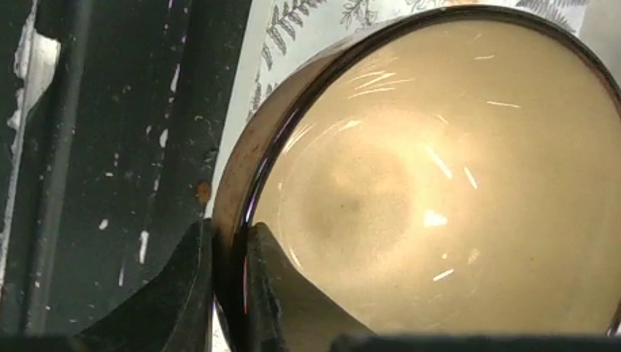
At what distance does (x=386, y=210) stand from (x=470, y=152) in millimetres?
34

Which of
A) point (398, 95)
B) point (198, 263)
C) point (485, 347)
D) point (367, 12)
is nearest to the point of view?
point (485, 347)

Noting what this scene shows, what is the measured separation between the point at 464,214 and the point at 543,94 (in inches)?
1.99

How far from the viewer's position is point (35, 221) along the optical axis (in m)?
0.215

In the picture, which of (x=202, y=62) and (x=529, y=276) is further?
(x=202, y=62)

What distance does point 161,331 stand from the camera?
77 millimetres

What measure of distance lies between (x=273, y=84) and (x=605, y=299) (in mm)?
150

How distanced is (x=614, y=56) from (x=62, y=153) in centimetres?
36.6

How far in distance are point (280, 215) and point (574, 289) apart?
0.095 metres

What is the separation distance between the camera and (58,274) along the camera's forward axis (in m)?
0.227

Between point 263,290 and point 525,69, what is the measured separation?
11.1cm

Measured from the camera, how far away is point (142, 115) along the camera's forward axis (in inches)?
9.05

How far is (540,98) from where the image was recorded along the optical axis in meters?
0.178

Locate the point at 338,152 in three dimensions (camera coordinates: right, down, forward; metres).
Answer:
(0.009, -0.008, 0.195)

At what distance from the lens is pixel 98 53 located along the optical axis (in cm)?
21.2

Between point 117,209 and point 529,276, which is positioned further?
point 117,209

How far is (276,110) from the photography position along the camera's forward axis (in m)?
0.139

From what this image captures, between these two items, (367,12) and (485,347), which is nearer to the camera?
(485,347)

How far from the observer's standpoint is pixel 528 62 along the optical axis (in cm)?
16.7

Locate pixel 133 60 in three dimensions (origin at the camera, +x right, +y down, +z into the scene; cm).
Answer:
(-7.0, -4.5, 22.1)

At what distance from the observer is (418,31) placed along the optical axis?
15.7 centimetres

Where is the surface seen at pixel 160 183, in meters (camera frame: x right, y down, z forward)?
(-0.065, 0.003, 0.245)

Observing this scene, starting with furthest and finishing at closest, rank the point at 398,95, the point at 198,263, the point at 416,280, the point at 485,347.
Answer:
the point at 416,280 > the point at 398,95 > the point at 198,263 > the point at 485,347
